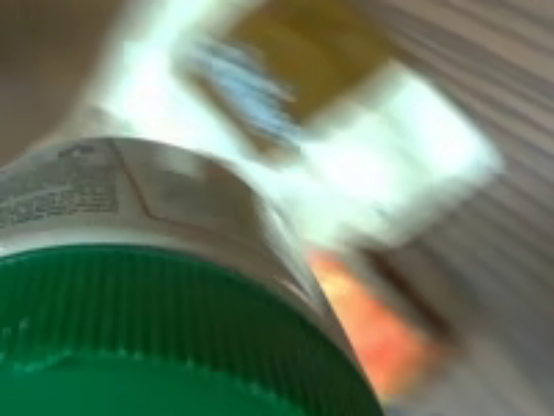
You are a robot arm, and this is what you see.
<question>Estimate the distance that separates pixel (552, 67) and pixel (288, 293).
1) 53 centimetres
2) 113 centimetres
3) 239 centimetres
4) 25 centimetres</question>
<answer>4)</answer>
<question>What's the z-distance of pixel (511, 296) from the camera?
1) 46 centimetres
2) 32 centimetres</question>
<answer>2)</answer>
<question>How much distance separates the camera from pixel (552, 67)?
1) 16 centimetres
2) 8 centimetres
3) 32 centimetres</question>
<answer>3)</answer>
